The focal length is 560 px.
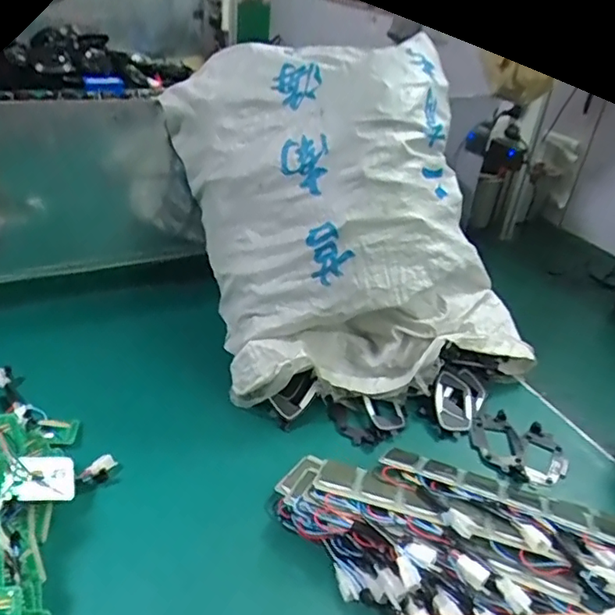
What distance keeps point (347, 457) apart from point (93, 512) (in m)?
0.323

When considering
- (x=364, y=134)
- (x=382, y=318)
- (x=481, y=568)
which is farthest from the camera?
(x=382, y=318)

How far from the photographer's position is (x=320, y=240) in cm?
75.5

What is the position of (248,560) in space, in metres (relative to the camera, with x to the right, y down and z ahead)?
(-0.065, 0.281, 0.622)

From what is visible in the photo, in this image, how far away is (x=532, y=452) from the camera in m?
0.796

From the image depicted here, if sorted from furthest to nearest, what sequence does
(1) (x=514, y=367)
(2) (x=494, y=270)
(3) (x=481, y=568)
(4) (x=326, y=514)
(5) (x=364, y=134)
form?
1. (2) (x=494, y=270)
2. (1) (x=514, y=367)
3. (5) (x=364, y=134)
4. (4) (x=326, y=514)
5. (3) (x=481, y=568)

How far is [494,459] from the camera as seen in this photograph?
76.8 cm

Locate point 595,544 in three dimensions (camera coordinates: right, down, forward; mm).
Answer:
(312, 257, 609)

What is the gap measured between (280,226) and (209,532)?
406mm

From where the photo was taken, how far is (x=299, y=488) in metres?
0.674

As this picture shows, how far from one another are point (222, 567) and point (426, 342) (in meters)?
0.419

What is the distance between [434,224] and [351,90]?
218 millimetres

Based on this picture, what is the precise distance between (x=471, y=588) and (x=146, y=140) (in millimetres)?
875

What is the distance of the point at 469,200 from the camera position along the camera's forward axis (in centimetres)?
156.2

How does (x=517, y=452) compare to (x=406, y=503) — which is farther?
(x=517, y=452)

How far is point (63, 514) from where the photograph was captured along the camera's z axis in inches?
24.73

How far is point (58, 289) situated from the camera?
40.16 inches

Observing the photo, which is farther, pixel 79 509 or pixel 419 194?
pixel 419 194

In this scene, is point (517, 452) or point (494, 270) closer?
point (517, 452)

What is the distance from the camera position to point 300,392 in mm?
809

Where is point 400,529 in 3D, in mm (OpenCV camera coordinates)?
(99, 235, 594)

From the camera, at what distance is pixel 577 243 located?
4.478 feet

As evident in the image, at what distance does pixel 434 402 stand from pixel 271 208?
379 mm
